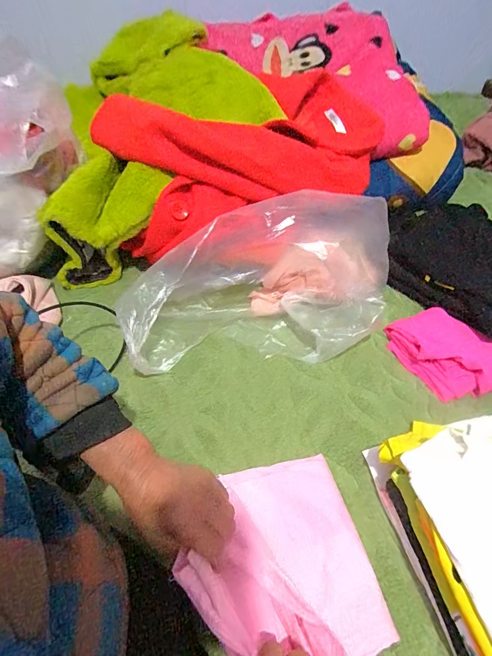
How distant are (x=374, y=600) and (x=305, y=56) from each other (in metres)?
0.985

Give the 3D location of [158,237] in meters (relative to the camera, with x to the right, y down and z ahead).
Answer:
(-0.153, -0.157, 0.597)

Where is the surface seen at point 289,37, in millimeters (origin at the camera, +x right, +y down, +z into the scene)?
(107, -720, 852)

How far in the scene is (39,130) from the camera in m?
0.506

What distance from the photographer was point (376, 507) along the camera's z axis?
0.415 metres

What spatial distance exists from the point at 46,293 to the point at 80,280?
6.8cm

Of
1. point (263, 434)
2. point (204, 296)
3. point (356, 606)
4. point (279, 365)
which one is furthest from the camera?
point (204, 296)

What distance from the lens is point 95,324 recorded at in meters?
0.612

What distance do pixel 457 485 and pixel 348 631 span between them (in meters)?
0.182

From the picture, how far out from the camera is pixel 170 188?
0.559m

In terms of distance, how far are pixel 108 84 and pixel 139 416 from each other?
82.7 centimetres

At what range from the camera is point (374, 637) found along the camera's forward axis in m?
0.335

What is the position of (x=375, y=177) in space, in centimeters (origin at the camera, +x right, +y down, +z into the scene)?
(25.5, -29.7, 67.9)

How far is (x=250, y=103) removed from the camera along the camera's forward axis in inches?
22.75

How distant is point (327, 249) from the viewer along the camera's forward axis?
0.475 meters

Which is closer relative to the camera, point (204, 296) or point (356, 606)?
point (356, 606)

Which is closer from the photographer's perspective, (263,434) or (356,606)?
(356,606)

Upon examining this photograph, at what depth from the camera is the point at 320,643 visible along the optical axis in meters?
0.293

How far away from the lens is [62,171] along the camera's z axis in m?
0.583

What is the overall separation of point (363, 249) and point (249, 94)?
1.059 ft

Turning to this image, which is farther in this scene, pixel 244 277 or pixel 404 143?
pixel 404 143

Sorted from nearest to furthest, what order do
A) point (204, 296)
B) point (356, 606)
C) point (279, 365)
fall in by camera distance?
point (356, 606) < point (279, 365) < point (204, 296)

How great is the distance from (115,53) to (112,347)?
2.281ft
